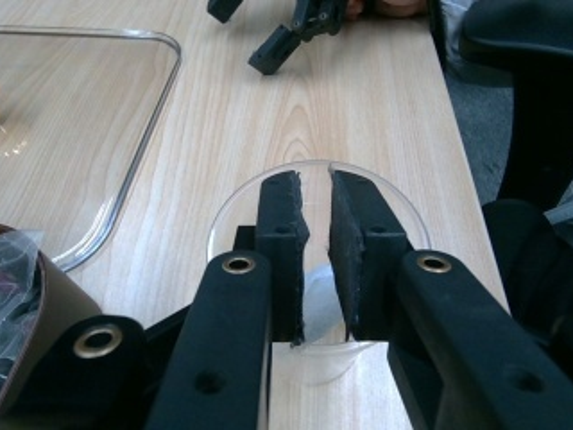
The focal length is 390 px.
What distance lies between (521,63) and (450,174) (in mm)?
120

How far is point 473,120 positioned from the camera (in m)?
1.26

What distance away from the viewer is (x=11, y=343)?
0.475 ft

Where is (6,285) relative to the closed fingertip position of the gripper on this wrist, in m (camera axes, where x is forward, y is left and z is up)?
(0.043, 0.123, -0.021)

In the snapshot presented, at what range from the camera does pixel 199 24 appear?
37.6 centimetres

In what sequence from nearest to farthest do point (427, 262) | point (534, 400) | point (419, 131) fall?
point (534, 400)
point (427, 262)
point (419, 131)

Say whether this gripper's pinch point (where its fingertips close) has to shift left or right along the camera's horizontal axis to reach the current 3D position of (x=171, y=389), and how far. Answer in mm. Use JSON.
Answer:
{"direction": "left", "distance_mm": 25}

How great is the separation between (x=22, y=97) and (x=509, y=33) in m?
0.39

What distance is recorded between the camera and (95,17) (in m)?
0.39

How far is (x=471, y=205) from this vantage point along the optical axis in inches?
9.79

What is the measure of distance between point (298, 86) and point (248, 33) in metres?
0.09

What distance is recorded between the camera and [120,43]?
1.178 feet

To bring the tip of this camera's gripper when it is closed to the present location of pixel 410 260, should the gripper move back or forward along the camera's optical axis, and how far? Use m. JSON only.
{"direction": "back", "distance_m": 0.035}

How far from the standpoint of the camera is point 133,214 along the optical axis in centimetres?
25.0

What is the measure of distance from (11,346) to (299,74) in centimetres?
27.3

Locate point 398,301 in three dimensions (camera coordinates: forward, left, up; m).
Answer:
(0.082, -0.024, -0.018)

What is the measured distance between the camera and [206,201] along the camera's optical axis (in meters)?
0.26

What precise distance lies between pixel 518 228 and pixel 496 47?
5.64 inches

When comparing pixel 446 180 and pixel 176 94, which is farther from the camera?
pixel 176 94

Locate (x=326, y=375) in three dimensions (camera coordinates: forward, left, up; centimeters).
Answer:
(19.0, -2.0, -7.9)

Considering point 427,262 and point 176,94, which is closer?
point 427,262

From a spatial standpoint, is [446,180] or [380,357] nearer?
[380,357]

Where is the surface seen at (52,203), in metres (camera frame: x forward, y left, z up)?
(0.256, 0.154, 0.008)

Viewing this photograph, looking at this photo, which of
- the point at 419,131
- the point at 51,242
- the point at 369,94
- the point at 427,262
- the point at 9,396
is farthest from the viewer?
the point at 369,94

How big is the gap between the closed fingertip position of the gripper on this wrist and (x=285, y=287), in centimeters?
2.9

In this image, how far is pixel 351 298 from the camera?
0.09 metres
